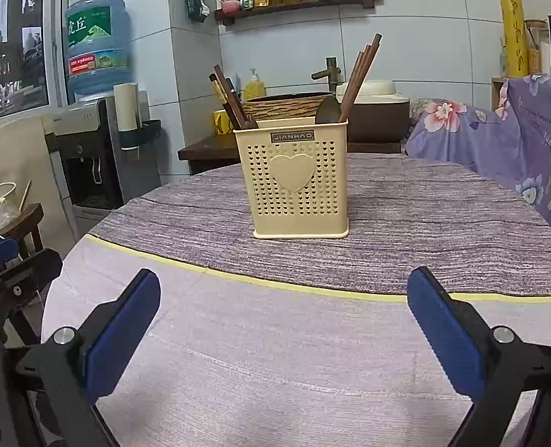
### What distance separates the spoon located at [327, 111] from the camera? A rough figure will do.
15 in, roughly.

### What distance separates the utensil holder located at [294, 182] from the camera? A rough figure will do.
15 in, roughly.

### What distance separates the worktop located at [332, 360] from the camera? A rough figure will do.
9 in, roughly.

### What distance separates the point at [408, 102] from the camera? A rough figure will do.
32 in, roughly.

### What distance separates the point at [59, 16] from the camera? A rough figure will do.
34 in, roughly.

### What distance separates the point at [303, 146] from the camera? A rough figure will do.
14 in, roughly.

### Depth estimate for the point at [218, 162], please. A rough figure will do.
About 44 in.

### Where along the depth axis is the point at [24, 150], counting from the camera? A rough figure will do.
Somewhere near 34 in.

